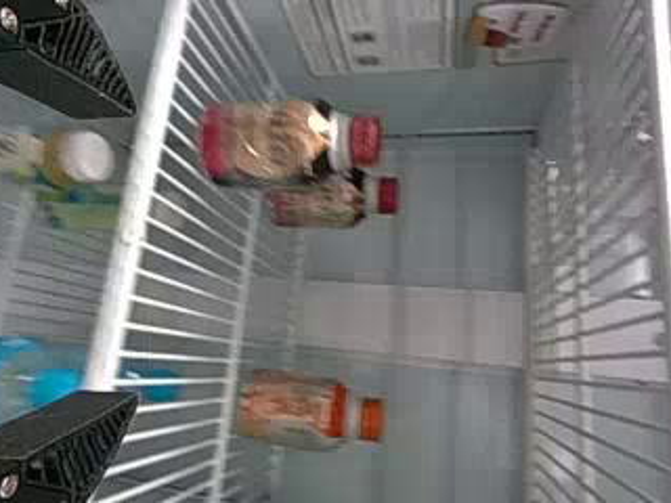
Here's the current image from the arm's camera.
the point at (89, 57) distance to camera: 14.4 cm
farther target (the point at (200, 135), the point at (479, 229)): the point at (479, 229)
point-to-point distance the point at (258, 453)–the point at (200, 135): 37.8 cm
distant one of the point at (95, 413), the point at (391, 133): the point at (391, 133)
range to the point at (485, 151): 59.3 cm
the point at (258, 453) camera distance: 52.5 cm
